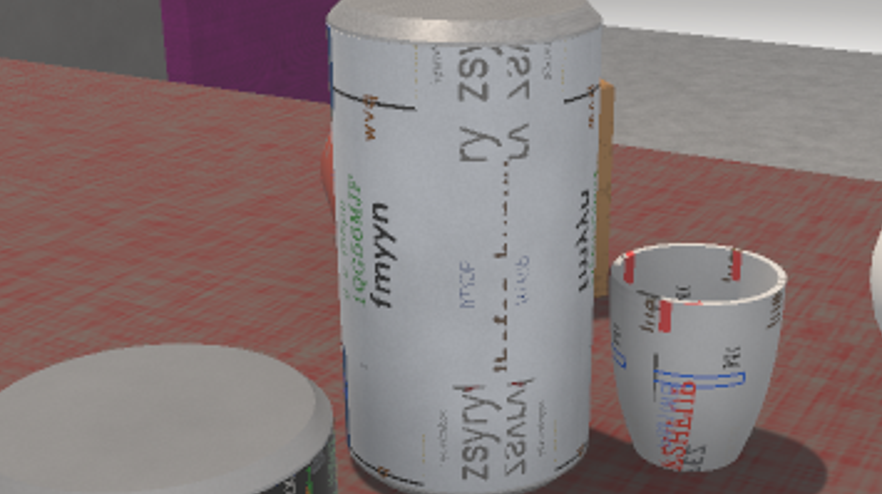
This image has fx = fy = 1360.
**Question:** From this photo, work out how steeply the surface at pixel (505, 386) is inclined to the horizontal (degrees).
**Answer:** 90

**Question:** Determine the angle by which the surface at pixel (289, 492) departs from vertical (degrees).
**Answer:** 0

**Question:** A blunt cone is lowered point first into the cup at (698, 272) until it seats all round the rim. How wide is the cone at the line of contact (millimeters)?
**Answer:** 42

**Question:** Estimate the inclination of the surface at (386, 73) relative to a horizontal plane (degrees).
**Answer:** 90

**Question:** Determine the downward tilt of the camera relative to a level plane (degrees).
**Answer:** 20

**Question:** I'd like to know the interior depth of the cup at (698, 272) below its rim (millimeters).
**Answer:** 49

